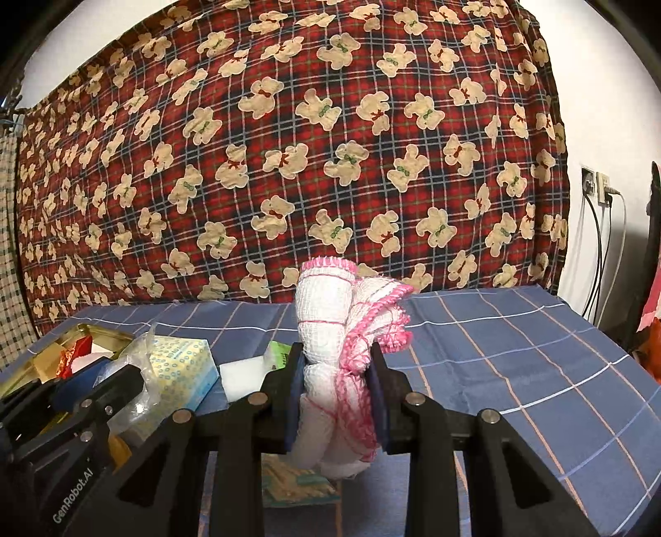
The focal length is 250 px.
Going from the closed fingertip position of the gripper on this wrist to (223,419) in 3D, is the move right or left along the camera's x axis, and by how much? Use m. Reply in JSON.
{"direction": "left", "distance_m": 0.037}

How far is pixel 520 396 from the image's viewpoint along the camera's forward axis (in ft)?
0.62

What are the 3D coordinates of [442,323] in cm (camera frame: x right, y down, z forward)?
(16.1, 5.7, 34.9)

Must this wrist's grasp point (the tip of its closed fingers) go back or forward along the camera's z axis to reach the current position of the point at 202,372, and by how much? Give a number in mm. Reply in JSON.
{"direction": "forward", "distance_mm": 95}

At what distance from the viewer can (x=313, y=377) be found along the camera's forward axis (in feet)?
0.32

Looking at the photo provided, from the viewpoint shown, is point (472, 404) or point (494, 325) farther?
point (494, 325)

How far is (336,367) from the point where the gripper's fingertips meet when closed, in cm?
2.8

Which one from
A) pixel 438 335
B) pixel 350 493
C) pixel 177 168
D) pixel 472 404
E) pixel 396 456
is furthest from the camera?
pixel 177 168

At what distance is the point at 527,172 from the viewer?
0.36 meters

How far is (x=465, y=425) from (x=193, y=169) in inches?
18.43

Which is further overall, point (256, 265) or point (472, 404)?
point (256, 265)

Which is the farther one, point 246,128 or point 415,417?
point 246,128

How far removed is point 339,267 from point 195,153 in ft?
1.27

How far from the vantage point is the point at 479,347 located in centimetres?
28.1

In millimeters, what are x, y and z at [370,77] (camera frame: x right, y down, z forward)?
(62, -348, 318)

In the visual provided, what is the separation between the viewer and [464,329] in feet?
1.07

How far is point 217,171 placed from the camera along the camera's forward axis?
0.36 meters

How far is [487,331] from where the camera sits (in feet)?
1.02

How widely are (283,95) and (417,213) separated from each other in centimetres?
30.1

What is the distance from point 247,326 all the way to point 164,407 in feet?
0.72

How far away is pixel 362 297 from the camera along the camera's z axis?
4.48 inches

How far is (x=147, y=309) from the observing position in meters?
0.43

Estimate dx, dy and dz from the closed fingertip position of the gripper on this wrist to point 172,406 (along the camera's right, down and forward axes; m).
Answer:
(-0.142, 0.070, 0.042)

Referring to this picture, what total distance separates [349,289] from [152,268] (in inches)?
19.06

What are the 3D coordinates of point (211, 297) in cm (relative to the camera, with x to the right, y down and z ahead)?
(-24.0, 2.5, 46.1)

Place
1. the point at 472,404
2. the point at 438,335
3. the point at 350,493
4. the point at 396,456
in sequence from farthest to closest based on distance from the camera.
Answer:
the point at 438,335 → the point at 472,404 → the point at 396,456 → the point at 350,493

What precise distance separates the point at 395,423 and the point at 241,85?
469 millimetres
